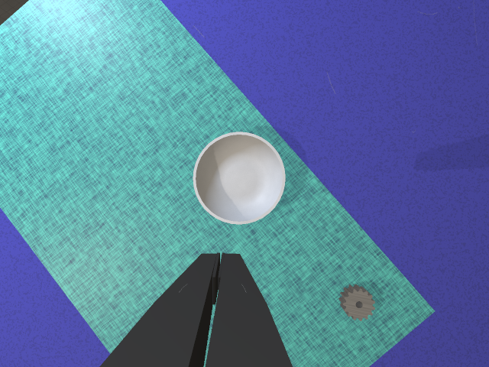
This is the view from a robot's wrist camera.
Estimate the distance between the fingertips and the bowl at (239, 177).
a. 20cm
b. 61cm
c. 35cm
a. 20cm
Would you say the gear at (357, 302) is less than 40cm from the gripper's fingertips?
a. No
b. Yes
b. Yes
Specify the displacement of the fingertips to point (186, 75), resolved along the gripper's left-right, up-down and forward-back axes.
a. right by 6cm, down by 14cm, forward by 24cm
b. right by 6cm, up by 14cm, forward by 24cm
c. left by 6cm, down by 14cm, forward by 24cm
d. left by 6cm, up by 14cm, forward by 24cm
d. left by 6cm, up by 14cm, forward by 24cm
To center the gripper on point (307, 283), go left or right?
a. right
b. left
a. right
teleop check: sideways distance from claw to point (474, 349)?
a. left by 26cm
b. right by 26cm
b. right by 26cm
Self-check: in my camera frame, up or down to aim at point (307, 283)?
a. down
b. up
a. down
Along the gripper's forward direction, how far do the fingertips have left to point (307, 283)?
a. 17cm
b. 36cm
a. 17cm
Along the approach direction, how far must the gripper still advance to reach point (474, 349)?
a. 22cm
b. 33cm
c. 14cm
c. 14cm
